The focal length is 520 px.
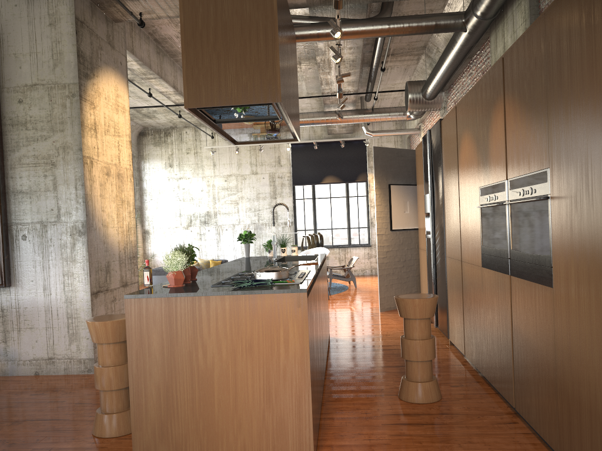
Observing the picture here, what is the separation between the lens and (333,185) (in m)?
17.2

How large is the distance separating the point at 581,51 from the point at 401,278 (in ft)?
24.6

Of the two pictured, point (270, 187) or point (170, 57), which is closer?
point (170, 57)

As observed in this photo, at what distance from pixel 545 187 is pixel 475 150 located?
1.85 metres

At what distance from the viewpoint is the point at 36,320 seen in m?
6.35

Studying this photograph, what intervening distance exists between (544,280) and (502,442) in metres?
1.27

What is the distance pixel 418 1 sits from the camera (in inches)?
334

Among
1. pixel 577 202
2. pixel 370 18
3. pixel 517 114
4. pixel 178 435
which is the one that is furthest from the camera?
pixel 370 18

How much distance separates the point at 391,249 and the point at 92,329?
6.72m

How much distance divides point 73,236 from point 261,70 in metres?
3.90

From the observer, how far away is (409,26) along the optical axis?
23.0 feet

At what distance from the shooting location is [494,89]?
14.9 ft

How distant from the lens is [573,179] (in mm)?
3077

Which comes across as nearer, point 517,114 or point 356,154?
point 517,114

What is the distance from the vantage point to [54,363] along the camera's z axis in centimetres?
635

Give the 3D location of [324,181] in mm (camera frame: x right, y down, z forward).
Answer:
(763, -2010, 17115)

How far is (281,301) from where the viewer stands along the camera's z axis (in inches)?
136

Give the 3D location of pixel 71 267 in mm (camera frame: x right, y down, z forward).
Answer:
(-2776, 305, 6300)

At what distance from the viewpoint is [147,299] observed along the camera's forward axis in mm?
3529

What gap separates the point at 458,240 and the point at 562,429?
305 cm

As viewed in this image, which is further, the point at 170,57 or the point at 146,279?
the point at 170,57

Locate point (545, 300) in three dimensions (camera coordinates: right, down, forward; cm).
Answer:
(168, 40, 358)

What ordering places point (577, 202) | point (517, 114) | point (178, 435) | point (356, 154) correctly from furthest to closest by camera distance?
point (356, 154) → point (517, 114) → point (178, 435) → point (577, 202)
